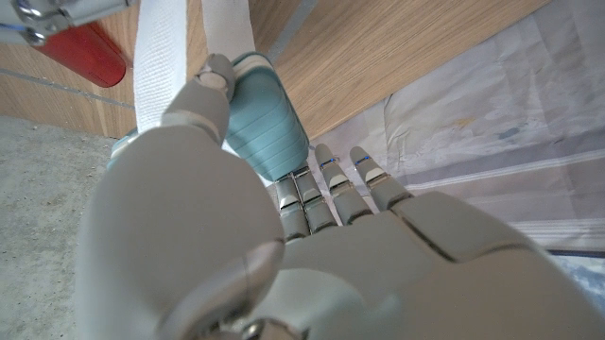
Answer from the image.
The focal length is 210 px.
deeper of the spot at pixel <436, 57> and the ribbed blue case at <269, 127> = The spot at pixel <436, 57>
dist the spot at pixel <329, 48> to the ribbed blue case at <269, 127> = 28.6 cm
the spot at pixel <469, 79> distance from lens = 34.7 cm
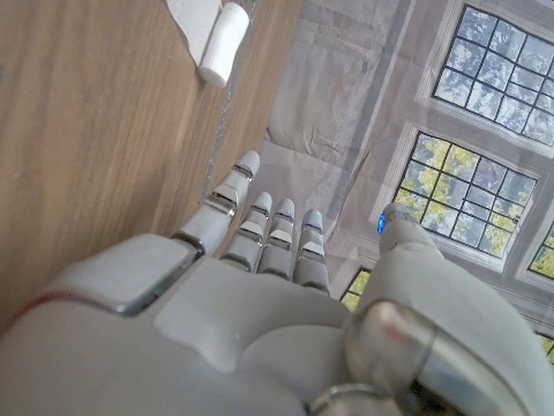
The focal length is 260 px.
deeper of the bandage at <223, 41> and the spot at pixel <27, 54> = The bandage at <223, 41>
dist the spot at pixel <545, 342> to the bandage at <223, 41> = 84.1 cm
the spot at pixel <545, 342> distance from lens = 54.5 cm
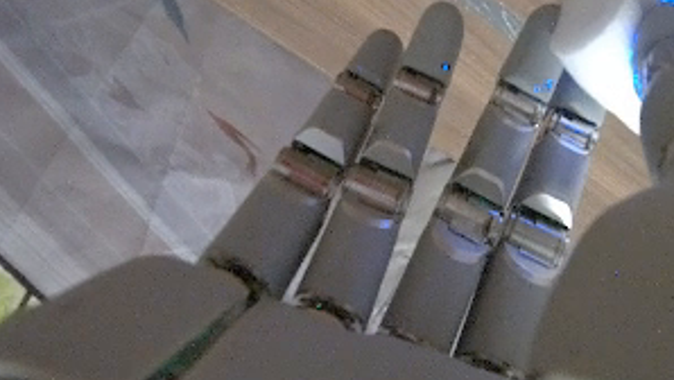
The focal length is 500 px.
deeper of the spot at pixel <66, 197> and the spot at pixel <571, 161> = The spot at pixel <66, 197>
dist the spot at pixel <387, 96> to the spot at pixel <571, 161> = 4.9 cm
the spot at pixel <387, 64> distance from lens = 13.9 cm
